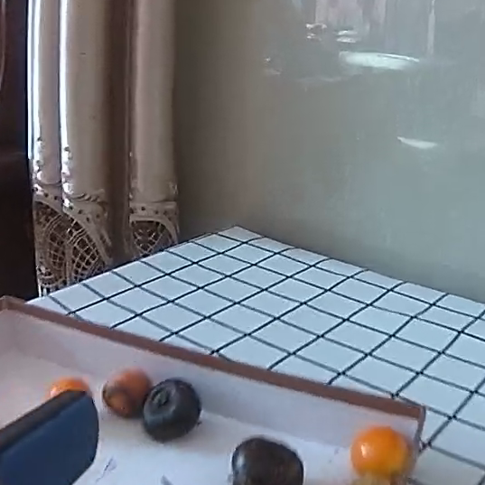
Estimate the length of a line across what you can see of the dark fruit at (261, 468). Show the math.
Real size ≈ 4.1 cm
Endpoints: (231, 468), (303, 468)
Size in pixels = 303 − 231 = 72 px
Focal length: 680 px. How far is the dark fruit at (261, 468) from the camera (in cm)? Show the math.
Depth = focal length × real size / size in pixels = 680 × 4.1 / 72 = 38.7 cm
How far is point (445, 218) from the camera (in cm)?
68.0
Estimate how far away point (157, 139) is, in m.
0.797
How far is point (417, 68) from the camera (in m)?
0.661
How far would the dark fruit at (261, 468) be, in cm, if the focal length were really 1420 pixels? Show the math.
Depth = focal length × real size / size in pixels = 1420 × 4.1 / 72 = 80.9 cm
